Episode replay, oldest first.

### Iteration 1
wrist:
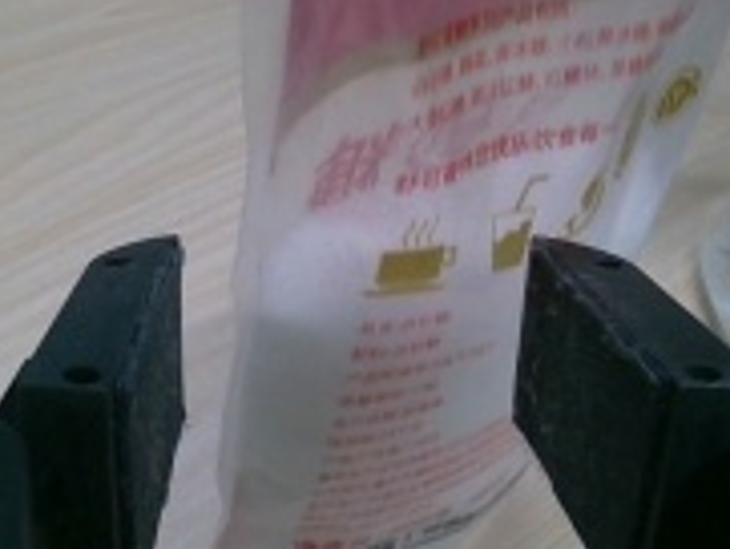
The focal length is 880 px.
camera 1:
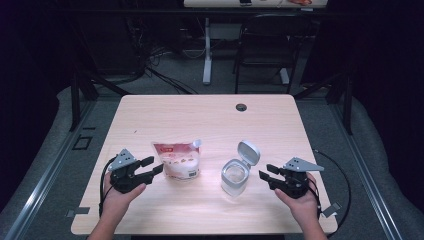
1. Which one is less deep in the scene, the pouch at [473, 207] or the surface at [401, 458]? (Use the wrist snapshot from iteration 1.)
the pouch at [473, 207]
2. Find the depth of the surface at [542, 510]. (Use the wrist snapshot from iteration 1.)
9.5 inches

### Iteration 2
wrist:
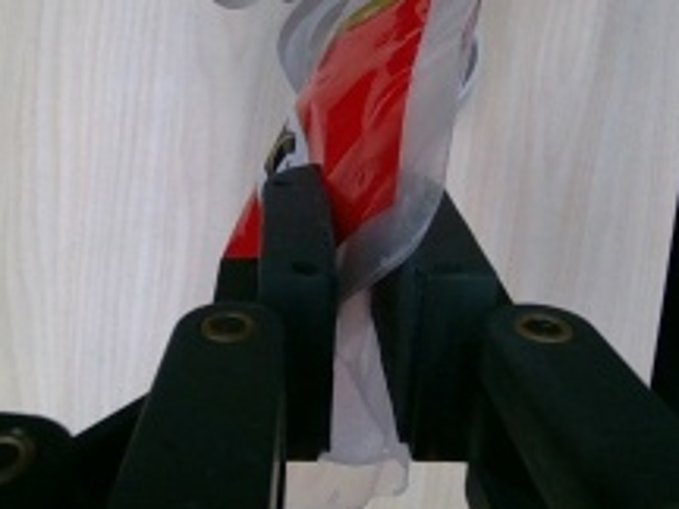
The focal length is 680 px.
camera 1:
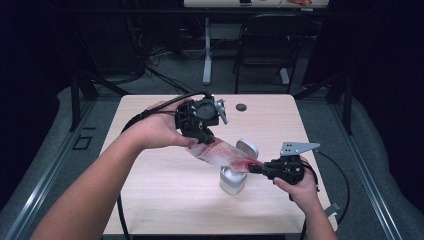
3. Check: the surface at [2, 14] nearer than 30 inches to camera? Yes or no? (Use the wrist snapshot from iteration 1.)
yes
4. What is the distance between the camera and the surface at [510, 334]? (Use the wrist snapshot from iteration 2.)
3.1 inches
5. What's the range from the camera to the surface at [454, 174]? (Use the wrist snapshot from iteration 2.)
14.6 inches
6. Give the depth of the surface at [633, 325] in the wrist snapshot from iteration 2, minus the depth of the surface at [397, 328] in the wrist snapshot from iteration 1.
9.1 inches
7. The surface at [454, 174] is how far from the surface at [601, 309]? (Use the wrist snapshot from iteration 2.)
4.1 inches
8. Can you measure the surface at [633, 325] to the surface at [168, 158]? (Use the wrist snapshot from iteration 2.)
10.6 inches
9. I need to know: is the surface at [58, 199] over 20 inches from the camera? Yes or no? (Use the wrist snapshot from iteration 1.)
no
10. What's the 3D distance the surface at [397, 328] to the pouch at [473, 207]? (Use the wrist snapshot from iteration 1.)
0.9 inches
